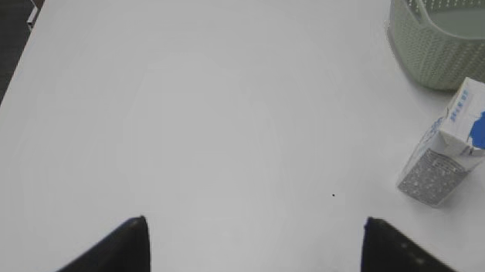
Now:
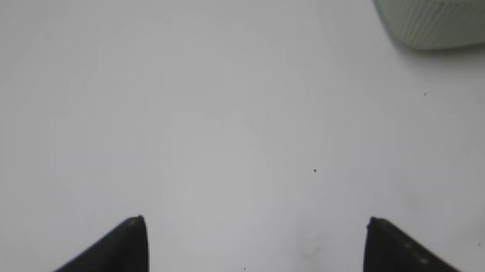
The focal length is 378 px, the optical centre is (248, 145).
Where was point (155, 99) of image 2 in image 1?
[180, 122]
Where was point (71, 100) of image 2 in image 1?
[102, 120]
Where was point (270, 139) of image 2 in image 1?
[288, 165]
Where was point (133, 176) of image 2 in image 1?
[154, 193]
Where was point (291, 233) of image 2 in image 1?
[306, 258]
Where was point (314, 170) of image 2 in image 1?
[330, 198]
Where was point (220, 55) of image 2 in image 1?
[244, 86]
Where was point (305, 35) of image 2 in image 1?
[324, 71]
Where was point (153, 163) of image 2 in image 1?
[174, 182]
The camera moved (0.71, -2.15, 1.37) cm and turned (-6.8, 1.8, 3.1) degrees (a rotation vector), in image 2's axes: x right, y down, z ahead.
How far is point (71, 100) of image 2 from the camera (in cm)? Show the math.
Same point in image 1: (102, 120)
Lens distortion: small
Without the rotation = (102, 120) rotated by (6.8, -1.8, -3.1) degrees = (84, 82)
Parallax in y = 82 - 100 = -18 px
Pixels from centre = 82 - 145 = -63 px
Depth = (focal length * move down - pixels from centre * move ahead) / parallax = (378 * (-2.15) - (-63) * 1.37) / (-18) = (-812.7 - (-86.31)) / (-18) = -726.39 / (-18) = 40.4 cm
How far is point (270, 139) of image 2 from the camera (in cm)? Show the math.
Same point in image 1: (288, 165)
Lens distortion: small
Without the rotation = (288, 165) rotated by (6.8, -1.8, -3.1) degrees = (276, 118)
Parallax in y = 118 - 139 = -21 px
Pixels from centre = 118 - 145 = -27 px
Depth = (focal length * move down - pixels from centre * move ahead) / parallax = (378 * (-2.15) - (-27) * 1.37) / (-21) = (-812.7 - (-36.99)) / (-21) = -775.71 / (-21) = 36.9 cm
